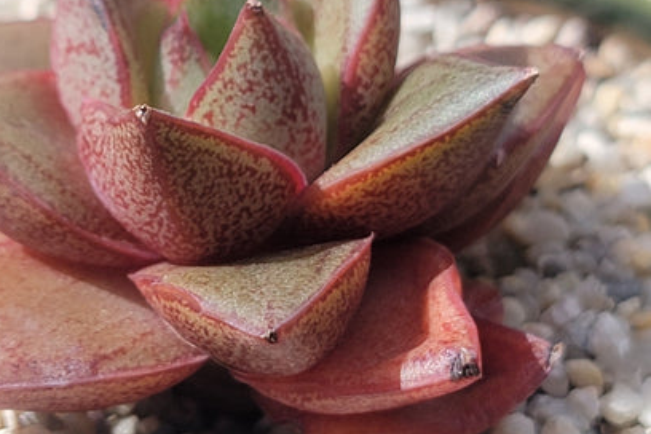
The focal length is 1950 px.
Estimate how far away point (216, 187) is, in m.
0.182
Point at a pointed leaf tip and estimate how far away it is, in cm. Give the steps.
Position in the image: (262, 303)
Edge pixels: (153, 307), (361, 294)
Apparent span = sqrt((361 - 153)**2 + (307 - 294)**2) = 208 px
Real span ~ 1.9 cm
Distance from the camera = focal length * real span / apparent span = 1950 * 1.9 / 208 = 17.8 cm
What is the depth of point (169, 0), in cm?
20.4
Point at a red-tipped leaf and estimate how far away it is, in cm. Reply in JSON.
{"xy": [55, 339], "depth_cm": 18.8}
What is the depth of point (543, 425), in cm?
20.5
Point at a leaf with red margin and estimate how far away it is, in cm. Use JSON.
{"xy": [439, 414], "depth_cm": 19.1}
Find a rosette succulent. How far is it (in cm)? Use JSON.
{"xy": [227, 185], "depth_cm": 18.2}
